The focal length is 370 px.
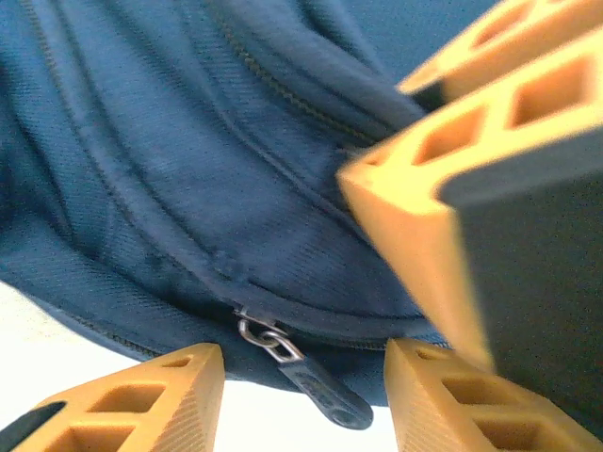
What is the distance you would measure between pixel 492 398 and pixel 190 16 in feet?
0.305

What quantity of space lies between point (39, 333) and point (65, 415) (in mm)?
131

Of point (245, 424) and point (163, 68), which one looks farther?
point (245, 424)

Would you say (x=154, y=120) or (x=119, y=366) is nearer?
(x=154, y=120)

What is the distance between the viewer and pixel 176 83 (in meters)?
0.074

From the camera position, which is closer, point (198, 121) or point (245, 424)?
point (198, 121)

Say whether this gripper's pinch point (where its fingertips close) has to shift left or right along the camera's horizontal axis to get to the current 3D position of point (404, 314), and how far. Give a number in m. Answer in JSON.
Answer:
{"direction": "right", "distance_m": 0.025}

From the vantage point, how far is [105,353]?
0.551ft

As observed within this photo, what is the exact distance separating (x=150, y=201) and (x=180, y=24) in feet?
0.118

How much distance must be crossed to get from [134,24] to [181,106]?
1.8 cm

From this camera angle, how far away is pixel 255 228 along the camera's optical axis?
0.083 m

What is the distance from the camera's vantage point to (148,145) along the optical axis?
0.077 m

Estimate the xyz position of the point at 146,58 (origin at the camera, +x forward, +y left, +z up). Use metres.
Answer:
(0.074, 0.031, 0.034)

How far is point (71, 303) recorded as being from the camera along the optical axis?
0.303 feet

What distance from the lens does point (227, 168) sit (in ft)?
0.258

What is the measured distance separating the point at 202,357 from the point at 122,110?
55mm

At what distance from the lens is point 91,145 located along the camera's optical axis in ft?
0.254

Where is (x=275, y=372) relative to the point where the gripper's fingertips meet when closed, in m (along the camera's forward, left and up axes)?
(0.012, 0.008, -0.007)

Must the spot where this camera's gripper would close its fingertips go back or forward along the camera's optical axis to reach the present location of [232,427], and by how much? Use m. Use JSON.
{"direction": "forward", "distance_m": 0.082}

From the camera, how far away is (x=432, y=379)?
0.228 feet

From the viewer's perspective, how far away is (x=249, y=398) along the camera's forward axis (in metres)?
0.178

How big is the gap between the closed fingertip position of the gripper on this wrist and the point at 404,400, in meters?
0.025

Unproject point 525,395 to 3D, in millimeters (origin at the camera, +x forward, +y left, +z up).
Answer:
(63, -39, -29)

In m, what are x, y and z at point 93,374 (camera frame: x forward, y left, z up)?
(0.166, 0.093, -0.067)
